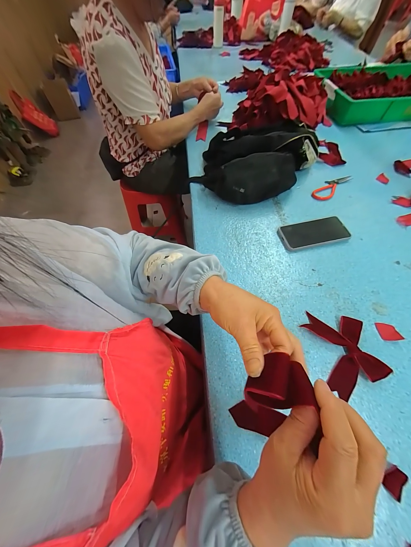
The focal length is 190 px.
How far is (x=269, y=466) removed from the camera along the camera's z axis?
16.2cm

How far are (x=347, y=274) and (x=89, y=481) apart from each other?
1.760 ft

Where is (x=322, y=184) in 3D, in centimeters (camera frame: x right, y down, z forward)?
(36.0, -27.4, 59.1)

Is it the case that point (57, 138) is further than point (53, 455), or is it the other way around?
point (57, 138)

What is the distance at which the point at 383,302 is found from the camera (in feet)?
1.31

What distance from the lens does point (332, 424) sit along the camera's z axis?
0.14 meters

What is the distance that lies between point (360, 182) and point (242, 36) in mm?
1666

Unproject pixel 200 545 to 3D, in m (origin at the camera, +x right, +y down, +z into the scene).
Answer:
(-0.004, 0.238, 0.168)

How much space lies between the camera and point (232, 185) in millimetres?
520

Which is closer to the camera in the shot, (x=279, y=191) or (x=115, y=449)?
(x=115, y=449)

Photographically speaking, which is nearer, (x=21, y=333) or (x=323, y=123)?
(x=21, y=333)

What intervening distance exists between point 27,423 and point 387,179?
92.3cm

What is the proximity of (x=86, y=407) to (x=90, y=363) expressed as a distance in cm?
3.9

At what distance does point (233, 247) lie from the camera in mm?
484

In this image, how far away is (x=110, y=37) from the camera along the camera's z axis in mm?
491

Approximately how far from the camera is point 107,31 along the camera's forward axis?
49.1 cm

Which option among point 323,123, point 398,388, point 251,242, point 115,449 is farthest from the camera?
point 323,123

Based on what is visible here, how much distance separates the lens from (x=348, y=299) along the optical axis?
1.332 feet

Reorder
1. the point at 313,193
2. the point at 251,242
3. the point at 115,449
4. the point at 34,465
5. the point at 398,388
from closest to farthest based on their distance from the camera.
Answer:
the point at 34,465
the point at 115,449
the point at 398,388
the point at 251,242
the point at 313,193

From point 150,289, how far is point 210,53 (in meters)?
1.79

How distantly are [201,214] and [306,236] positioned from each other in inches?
11.26

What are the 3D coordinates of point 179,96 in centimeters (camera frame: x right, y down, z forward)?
(-11.8, -79.6, 86.3)

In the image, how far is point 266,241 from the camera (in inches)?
19.29
